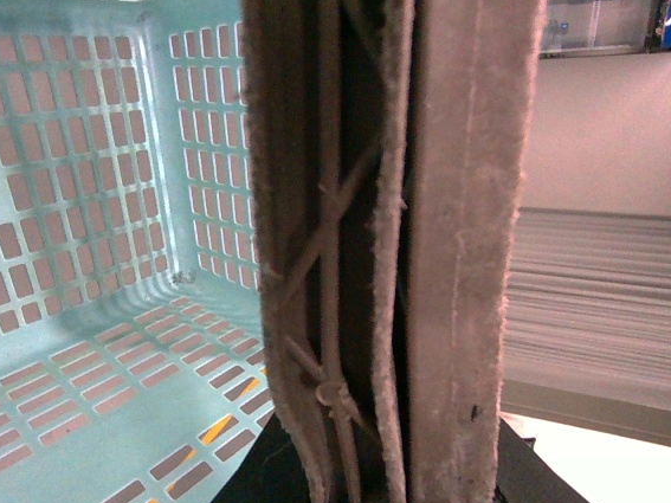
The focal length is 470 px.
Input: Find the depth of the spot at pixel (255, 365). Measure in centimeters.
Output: About 30.8 centimeters
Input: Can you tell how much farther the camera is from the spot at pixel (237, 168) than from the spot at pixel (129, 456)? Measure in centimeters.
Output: About 7.1 centimeters
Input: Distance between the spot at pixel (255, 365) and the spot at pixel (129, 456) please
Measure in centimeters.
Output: About 9.1 centimeters
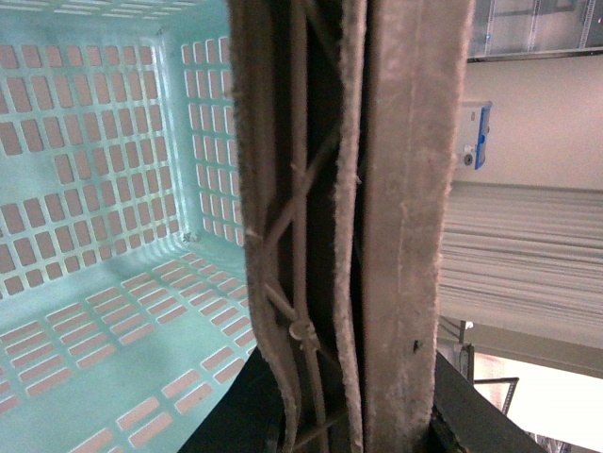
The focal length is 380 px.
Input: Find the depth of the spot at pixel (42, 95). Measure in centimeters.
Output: About 26.4 centimeters
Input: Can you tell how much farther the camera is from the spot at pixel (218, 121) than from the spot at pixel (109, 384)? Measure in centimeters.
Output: About 6.8 centimeters
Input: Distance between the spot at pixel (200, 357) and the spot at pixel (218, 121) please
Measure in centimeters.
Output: About 18.9 centimeters
